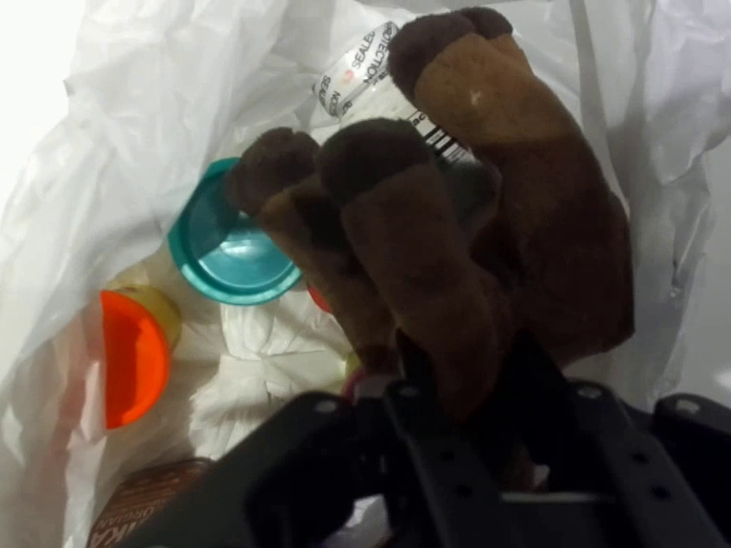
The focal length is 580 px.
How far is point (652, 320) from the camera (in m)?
0.169
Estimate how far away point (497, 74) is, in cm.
13.8
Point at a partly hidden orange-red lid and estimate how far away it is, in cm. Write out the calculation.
Pixel: (132, 330)
Edge pixels: (134, 300), (139, 417)
Size in pixels = √((139 - 134)² + (417 - 300)²) = 117 px
Real size ≈ 4.2 cm
Depth = focal length · real size / size in pixels = 580 · 4.2 / 117 = 20.8 cm
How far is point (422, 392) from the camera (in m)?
0.127
